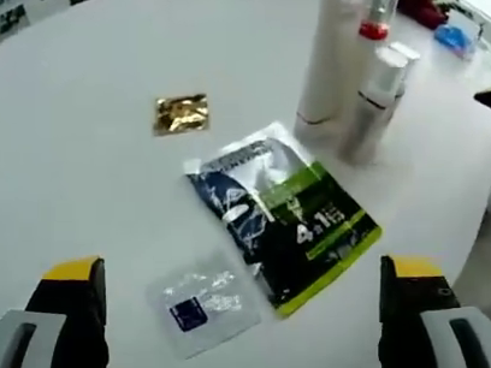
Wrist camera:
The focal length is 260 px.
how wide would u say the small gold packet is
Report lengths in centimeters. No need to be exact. 6
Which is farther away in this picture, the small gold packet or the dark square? small gold packet
